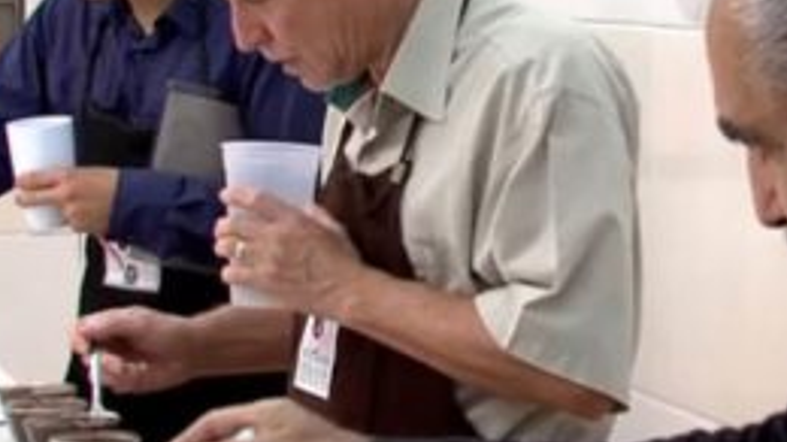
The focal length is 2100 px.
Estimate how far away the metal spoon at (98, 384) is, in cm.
303.4
